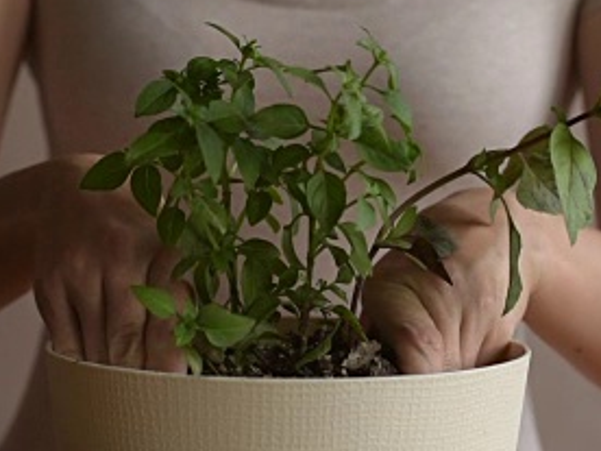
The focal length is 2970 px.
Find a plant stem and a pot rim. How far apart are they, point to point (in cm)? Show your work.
Plant stem: pixel (460, 175), depth ≈ 145.2 cm
Pot rim: pixel (510, 362), depth ≈ 137.1 cm
Offset in the image plane ≈ 8.8 cm
Depth offset = 145.2 - 137.1 = 8.1 cm
Straight-line distance = √(offset in the image plane² + depth offset²) = √(8.8² + 8.1²) = 12.0 cm
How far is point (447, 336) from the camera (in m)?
1.395
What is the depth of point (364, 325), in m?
1.413
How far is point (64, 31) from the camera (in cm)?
203.3
